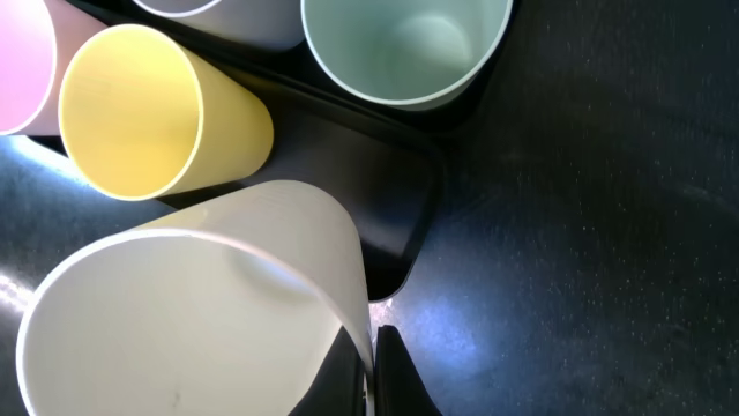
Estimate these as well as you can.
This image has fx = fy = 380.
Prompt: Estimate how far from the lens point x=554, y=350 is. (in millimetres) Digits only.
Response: 220

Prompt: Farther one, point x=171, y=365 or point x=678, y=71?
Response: point x=678, y=71

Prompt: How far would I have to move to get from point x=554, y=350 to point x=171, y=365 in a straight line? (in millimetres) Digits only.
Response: 203

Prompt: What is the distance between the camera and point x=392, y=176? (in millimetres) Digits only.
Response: 229

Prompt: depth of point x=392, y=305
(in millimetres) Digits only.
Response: 239

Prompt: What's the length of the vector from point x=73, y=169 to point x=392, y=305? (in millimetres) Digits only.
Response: 252

